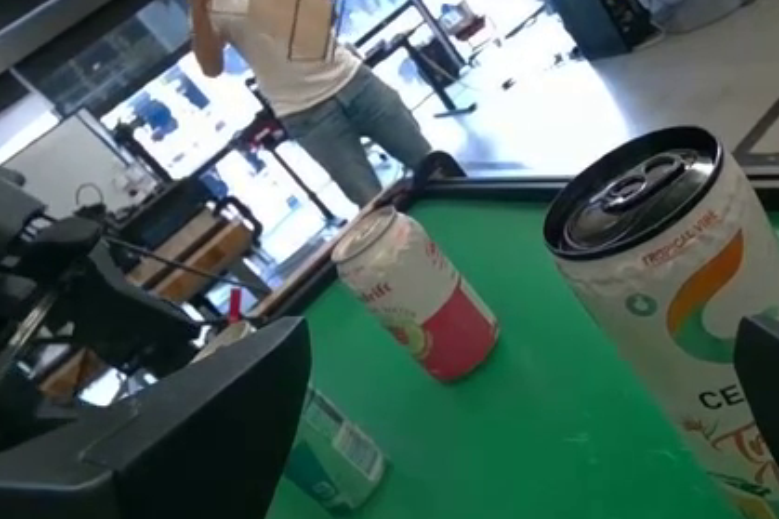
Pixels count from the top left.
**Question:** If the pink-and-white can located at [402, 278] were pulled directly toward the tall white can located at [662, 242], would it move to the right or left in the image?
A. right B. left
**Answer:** A

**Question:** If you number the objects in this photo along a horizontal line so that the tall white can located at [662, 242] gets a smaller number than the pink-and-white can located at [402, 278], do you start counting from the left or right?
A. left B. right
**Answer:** B

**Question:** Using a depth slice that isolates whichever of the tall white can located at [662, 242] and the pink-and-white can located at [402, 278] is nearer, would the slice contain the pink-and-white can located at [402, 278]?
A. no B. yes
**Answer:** A

